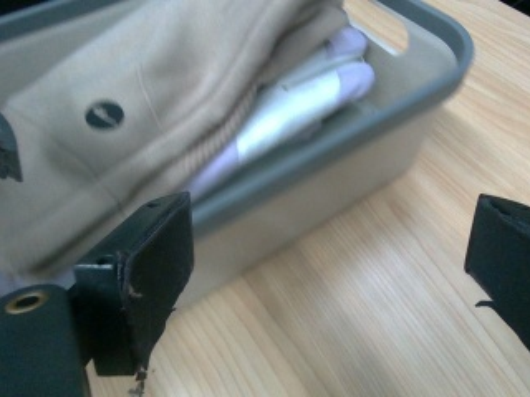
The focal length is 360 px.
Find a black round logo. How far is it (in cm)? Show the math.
Pixel: (103, 114)
Endpoints: (86, 115), (123, 115)
Span in the image = 123 − 86 = 37 px
True span ≈ 1.6 cm
Distance = focal length × true span / span in the image = 360 × 1.6 / 37 = 15.6 cm
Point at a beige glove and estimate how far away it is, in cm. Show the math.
Pixel: (128, 116)
Endpoints: (89, 44), (185, 178)
Span in the image = √((185 − 89)² + (178 − 44)²) = 165 px
True span ≈ 8.1 cm
Distance = focal length × true span / span in the image = 360 × 8.1 / 165 = 17.7 cm
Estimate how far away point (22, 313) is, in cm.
5.7
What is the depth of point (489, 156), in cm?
25.4
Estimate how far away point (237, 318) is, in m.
0.200
